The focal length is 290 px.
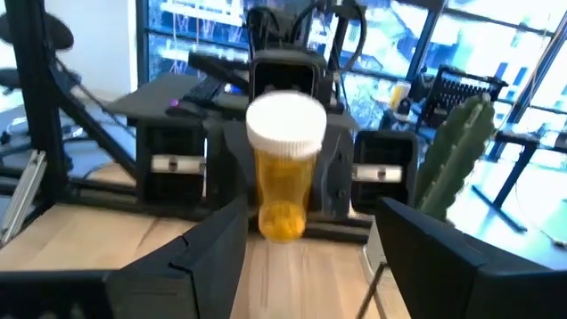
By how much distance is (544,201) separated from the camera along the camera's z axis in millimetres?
3167

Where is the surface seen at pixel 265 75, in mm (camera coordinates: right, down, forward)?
(-13, -59, 204)

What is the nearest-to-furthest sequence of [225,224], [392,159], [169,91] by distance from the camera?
[225,224] → [392,159] → [169,91]

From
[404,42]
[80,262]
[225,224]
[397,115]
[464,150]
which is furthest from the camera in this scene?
[404,42]

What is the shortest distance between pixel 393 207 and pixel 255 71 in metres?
0.145

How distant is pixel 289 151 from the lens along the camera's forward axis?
0.292ft

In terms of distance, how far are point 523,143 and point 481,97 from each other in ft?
8.351

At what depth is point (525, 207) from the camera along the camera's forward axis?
9.719 feet

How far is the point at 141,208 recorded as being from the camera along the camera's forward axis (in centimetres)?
56.6

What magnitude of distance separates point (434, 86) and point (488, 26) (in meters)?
2.024

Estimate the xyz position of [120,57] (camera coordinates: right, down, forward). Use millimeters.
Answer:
(-1786, -1121, 3179)

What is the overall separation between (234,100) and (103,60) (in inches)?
115.45

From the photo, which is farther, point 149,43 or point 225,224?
point 149,43

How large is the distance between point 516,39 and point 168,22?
3.999m

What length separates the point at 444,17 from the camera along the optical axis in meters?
3.182

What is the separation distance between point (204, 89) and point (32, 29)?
0.687 metres

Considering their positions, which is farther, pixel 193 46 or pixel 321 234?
pixel 193 46

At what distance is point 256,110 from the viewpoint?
0.314ft

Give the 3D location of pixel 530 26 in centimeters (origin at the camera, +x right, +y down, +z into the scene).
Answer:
(281.5, -151.8, 320.0)

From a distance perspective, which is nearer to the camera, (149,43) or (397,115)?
(397,115)

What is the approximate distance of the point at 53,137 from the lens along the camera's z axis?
498 millimetres

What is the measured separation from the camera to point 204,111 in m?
0.935

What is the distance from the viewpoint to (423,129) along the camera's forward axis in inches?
82.77
